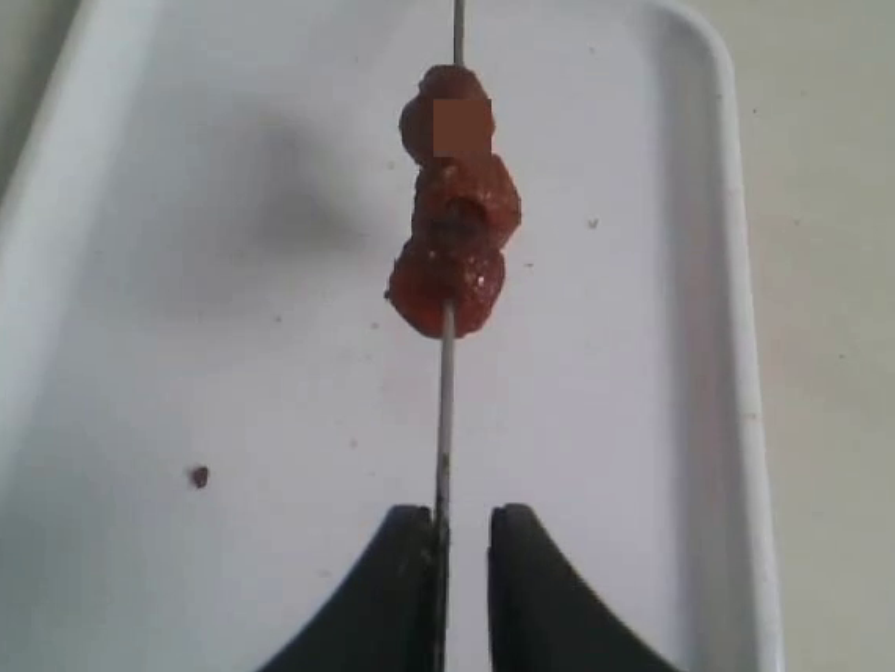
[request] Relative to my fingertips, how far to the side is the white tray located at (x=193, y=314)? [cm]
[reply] Best guess: 6.7 cm to the left.
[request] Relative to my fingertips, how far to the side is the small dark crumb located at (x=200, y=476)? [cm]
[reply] Best guess: 6.1 cm to the left.
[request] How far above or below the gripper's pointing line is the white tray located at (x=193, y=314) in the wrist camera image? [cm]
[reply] 1.3 cm up.
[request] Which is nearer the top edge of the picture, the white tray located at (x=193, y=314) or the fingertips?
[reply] The white tray located at (x=193, y=314) is closer to the top edge than the fingertips.
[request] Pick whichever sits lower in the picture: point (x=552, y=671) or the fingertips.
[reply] Point (x=552, y=671) is lower in the picture.
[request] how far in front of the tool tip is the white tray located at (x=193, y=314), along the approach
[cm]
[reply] It's 8.8 cm.
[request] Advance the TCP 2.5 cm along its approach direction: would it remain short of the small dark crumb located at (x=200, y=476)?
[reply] Yes.
